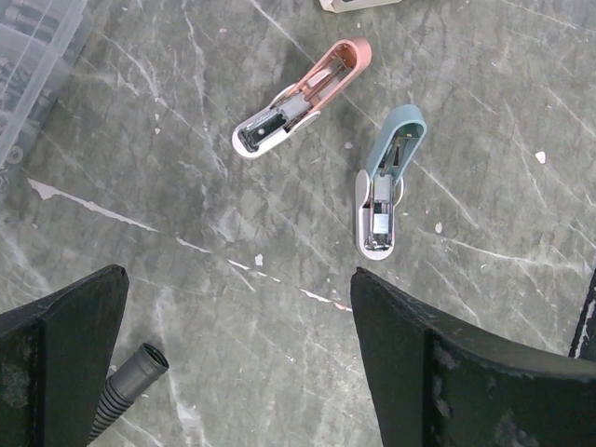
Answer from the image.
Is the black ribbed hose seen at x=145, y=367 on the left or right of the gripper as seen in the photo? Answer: left
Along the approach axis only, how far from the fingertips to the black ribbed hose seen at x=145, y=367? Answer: 12 mm
